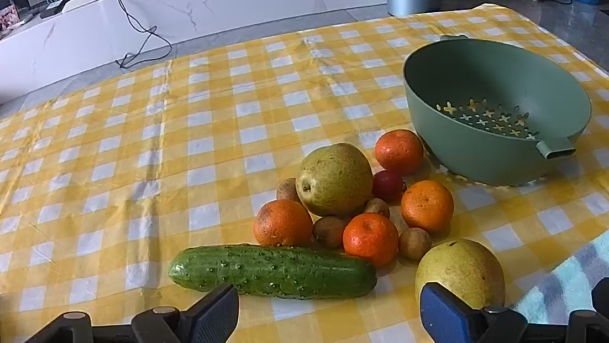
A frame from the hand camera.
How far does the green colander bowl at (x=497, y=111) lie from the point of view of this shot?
45.9 centimetres.
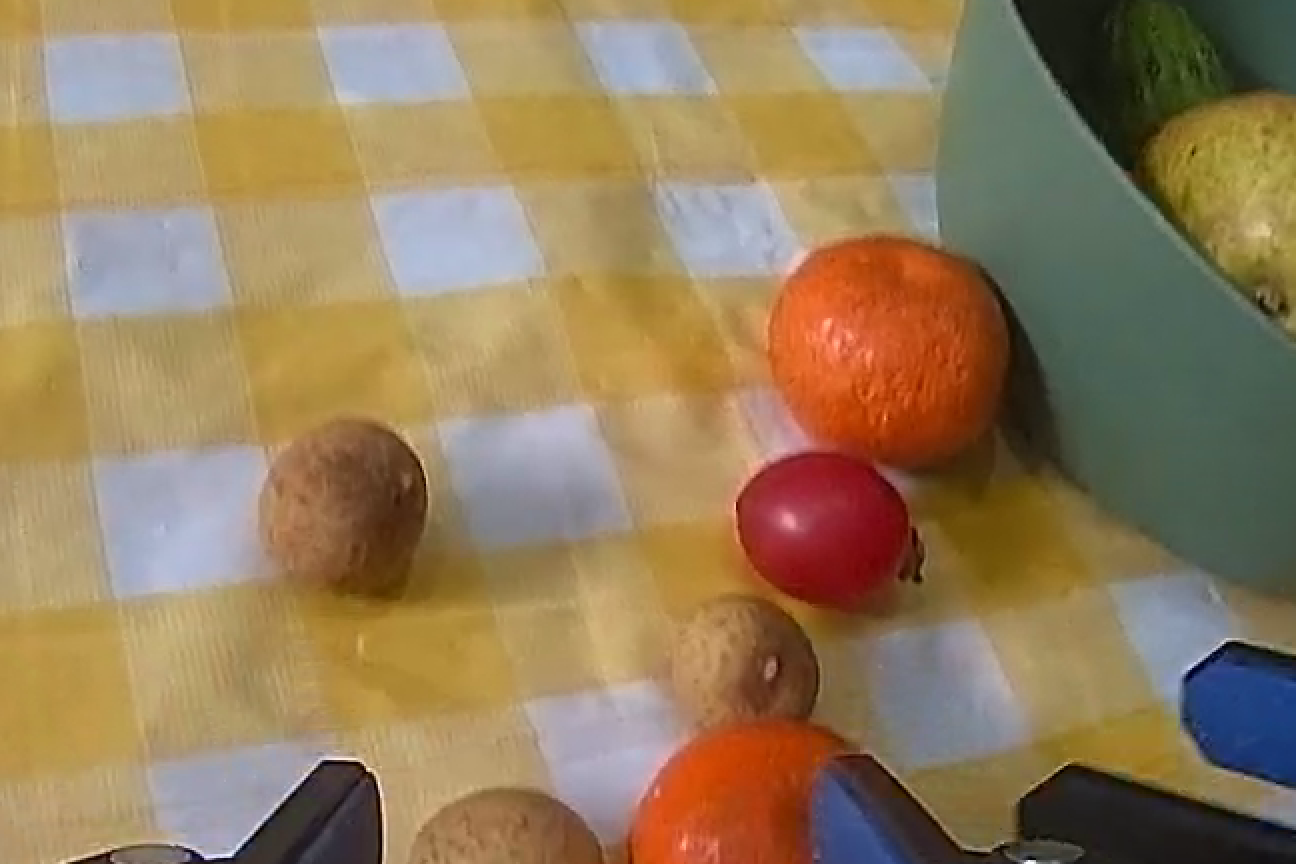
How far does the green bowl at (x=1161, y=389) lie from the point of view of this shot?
25.0 centimetres.
